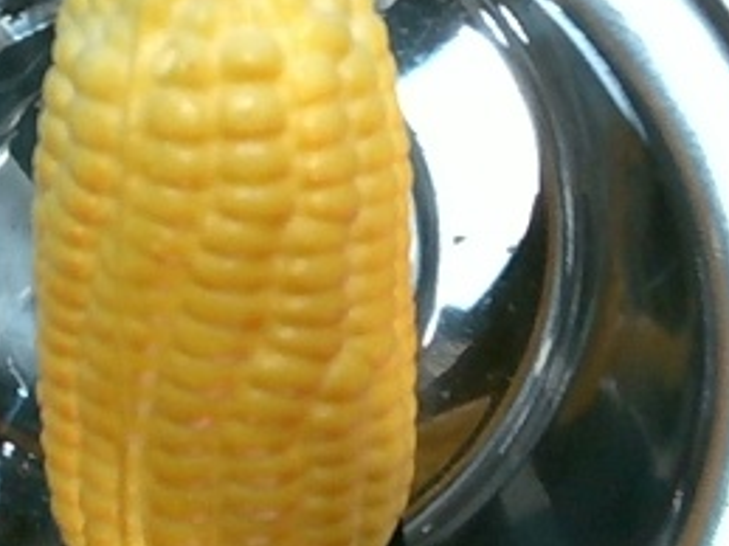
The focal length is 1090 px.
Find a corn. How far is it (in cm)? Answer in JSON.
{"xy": [223, 220], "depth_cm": 11.5}
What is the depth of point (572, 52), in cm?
17.7
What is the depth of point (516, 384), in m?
0.25
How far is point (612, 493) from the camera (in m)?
0.22
